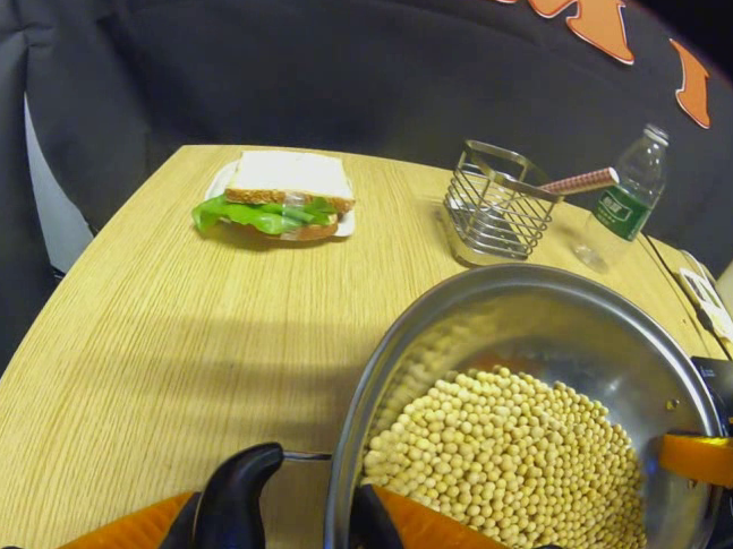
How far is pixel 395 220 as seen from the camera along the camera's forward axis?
0.373 m

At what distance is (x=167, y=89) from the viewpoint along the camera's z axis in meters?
0.454

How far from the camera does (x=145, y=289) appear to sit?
0.232 meters

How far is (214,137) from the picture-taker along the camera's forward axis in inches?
21.02

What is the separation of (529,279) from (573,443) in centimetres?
12.6

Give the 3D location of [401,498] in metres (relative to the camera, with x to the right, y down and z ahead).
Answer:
(0.019, 0.095, 0.115)

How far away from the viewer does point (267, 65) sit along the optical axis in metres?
0.444

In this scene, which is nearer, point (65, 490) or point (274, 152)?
point (65, 490)

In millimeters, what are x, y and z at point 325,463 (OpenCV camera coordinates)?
(-17, 112, 165)

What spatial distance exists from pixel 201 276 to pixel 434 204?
28.4 cm

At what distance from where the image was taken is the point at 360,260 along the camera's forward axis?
307 millimetres

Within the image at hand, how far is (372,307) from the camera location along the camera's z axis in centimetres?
26.7

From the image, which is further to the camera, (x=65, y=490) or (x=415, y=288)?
(x=415, y=288)

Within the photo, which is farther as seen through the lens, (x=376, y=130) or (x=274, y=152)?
(x=376, y=130)

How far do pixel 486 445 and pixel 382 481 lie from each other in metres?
0.066

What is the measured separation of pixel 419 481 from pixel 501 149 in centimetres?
35.6

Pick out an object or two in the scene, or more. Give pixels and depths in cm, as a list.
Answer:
- round stainless-steel pot (528,312): 20.3 cm

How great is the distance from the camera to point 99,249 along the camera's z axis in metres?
0.257
